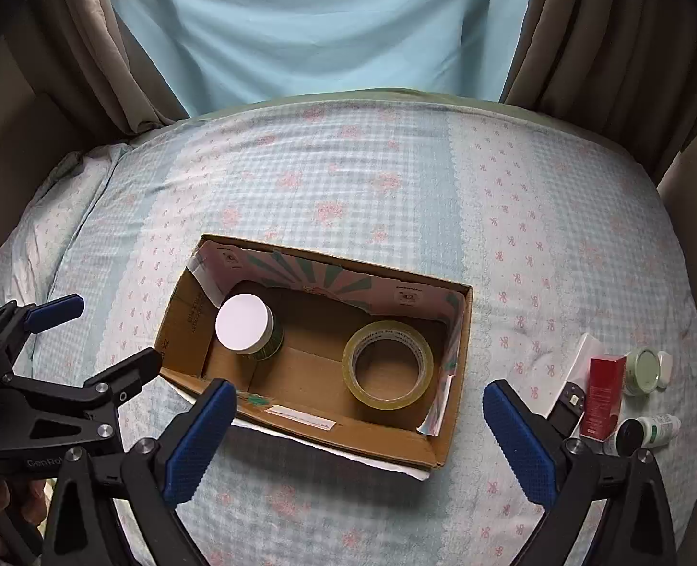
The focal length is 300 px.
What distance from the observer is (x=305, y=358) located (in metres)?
0.35

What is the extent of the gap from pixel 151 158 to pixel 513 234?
2.779 ft

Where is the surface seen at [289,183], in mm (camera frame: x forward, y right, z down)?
(486, -102, -174)

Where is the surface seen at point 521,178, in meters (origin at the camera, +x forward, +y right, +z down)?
(0.436, 0.304, -0.191)

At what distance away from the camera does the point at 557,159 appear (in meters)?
0.45

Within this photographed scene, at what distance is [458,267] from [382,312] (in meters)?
0.13

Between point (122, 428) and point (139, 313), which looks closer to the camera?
point (122, 428)

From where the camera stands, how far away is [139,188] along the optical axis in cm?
56.9

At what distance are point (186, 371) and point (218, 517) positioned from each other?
0.20 metres

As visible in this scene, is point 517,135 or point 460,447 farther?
point 517,135

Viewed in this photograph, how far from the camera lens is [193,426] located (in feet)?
0.25

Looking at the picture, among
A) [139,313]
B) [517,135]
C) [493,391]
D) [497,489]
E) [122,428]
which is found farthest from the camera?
[517,135]

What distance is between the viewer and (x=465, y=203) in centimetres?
42.4

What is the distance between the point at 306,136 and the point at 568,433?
2.177 feet

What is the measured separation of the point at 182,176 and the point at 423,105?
54.5 cm

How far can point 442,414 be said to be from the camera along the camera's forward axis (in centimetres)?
22.8

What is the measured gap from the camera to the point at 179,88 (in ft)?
2.62

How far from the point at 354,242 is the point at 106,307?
1.615ft

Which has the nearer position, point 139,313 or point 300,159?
point 139,313

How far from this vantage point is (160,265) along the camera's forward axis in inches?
17.69

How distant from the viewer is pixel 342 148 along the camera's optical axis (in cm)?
50.8

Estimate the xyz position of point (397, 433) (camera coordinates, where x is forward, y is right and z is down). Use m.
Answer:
(0.271, 0.050, 0.153)

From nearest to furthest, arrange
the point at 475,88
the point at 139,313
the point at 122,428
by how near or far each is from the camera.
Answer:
the point at 122,428 < the point at 139,313 < the point at 475,88
